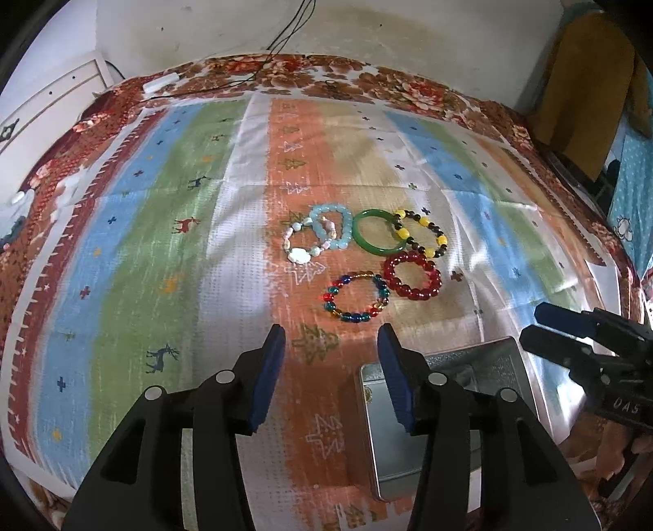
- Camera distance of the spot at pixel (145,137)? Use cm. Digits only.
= 38.0
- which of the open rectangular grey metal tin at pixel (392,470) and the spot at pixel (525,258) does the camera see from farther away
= spot at pixel (525,258)
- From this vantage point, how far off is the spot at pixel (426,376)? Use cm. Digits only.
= 7.6
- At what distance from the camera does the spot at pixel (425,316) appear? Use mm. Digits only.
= 245
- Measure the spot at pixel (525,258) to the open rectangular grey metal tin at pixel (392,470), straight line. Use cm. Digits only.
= 38.9
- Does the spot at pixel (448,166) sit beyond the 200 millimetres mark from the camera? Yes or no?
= Yes
